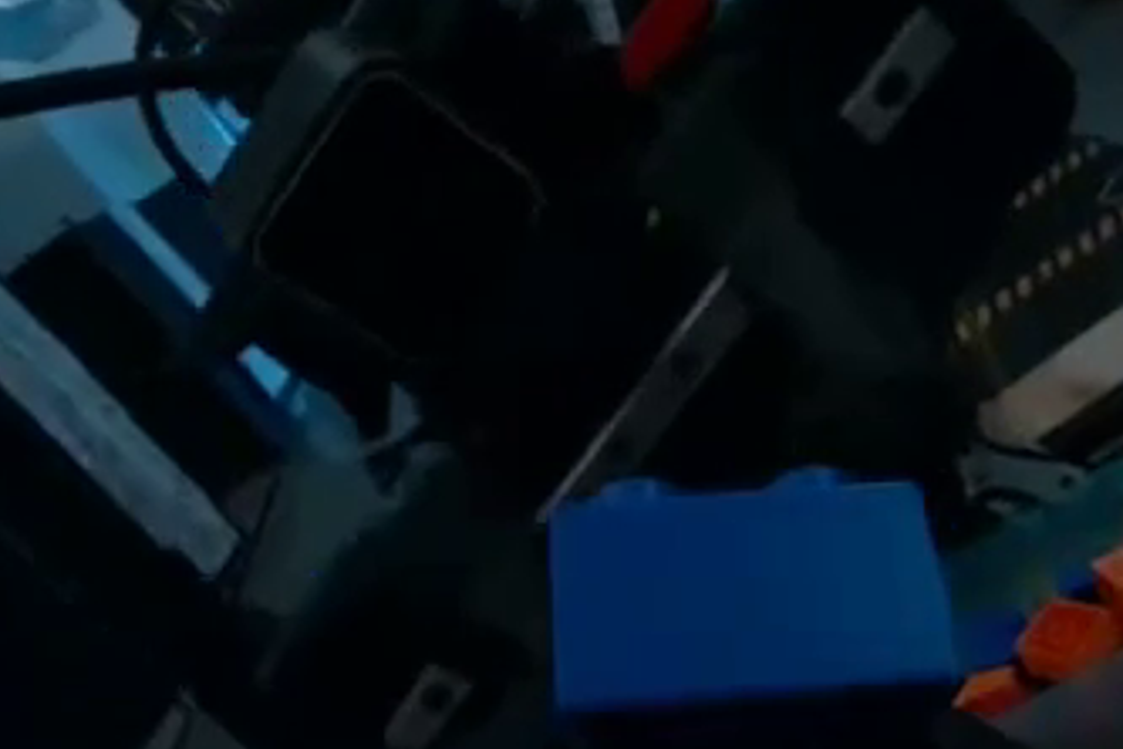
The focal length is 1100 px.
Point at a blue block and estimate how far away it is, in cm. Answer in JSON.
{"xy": [750, 605], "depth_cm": 8.9}
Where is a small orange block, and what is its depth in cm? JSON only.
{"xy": [999, 689], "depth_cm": 51.2}
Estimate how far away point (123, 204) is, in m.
5.458
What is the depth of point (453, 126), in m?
0.192
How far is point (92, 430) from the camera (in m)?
4.725
